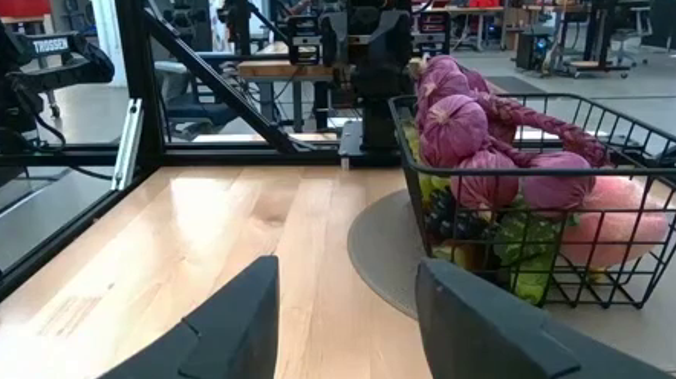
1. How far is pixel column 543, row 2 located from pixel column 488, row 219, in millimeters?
5501 mm
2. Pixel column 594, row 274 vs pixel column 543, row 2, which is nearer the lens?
pixel column 594, row 274
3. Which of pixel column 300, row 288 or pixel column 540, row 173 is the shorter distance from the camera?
pixel column 540, row 173
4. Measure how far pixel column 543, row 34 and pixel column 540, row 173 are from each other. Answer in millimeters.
5509 mm
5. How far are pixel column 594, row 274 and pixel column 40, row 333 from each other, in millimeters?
458 mm
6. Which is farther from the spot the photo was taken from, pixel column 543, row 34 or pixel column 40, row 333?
pixel column 543, row 34
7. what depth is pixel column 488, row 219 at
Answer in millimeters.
403 mm
